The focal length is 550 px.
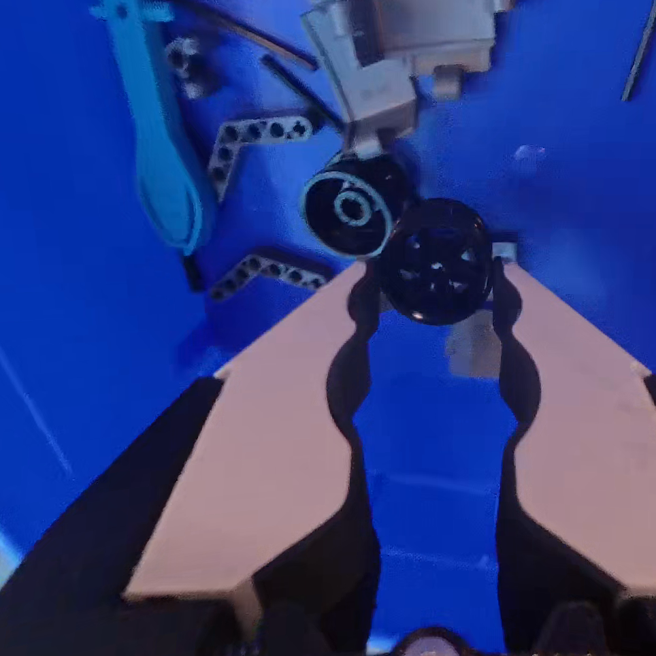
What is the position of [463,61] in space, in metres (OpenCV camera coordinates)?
(0.039, -0.073, 0.145)

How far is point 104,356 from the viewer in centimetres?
20.3

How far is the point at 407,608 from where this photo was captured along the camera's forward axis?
0.158m

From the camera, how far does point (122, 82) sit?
0.192 m

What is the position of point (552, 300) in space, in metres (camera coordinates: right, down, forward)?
(0.049, -0.006, 0.108)

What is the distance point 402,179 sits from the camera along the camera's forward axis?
6.52 inches

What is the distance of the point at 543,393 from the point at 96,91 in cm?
16.5

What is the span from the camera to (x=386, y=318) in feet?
0.694

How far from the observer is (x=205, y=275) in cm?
23.2

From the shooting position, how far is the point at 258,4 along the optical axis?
0.164 m

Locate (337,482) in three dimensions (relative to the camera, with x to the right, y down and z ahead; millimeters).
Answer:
(3, 21, 77)

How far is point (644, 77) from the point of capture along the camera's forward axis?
0.133m

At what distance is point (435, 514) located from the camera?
6.93 inches
